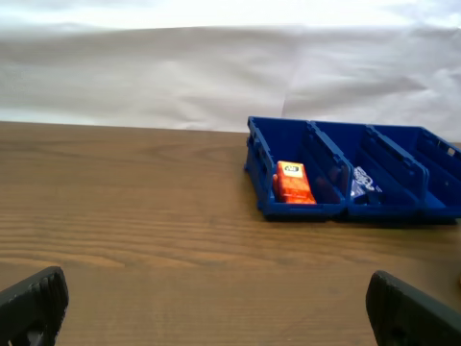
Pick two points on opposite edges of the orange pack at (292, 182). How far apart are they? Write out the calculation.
Actual size ≈ 4.3 cm
Endpoints: (274, 182), (307, 182)
Size in the image = 307 − 274 = 33 px
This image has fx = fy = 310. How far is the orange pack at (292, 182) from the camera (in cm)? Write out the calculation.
Depth = focal length × actual size / size in the image = 310 × 4.3 / 33 = 40.4 cm
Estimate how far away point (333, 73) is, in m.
0.582
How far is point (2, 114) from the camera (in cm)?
58.7
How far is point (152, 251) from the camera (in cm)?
33.6
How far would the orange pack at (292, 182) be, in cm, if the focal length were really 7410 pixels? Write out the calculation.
Depth = focal length × actual size / size in the image = 7410 × 4.3 / 33 = 965.5 cm
